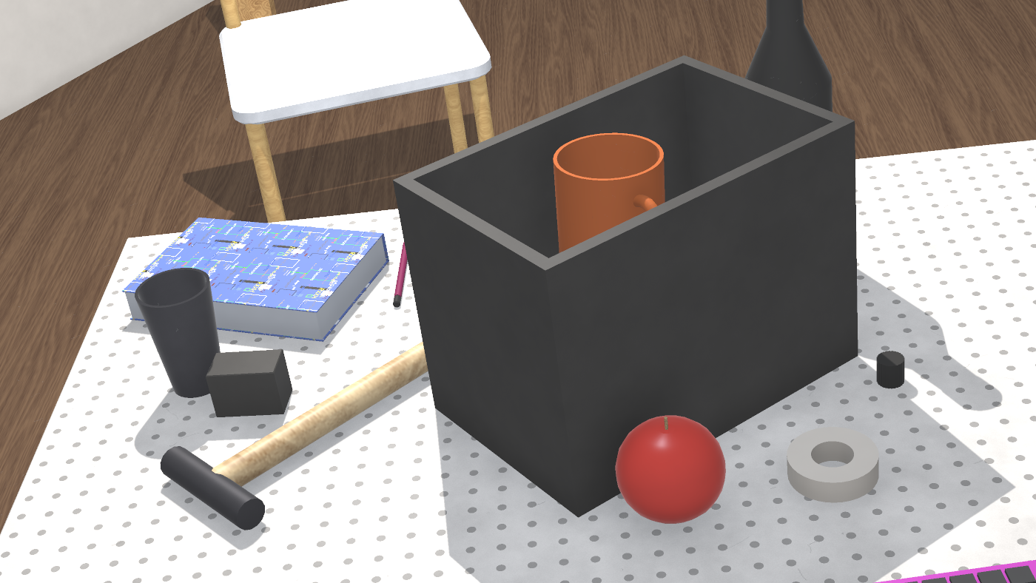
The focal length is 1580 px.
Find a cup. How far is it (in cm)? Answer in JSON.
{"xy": [181, 326], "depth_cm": 135.8}
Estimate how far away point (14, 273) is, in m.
3.176
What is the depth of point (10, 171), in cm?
359.6
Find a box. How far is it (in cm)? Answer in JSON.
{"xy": [249, 383], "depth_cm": 135.1}
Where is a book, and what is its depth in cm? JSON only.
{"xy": [274, 274], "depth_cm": 151.0}
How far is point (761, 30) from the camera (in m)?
3.749
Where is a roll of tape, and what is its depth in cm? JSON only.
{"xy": [836, 478], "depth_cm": 117.3}
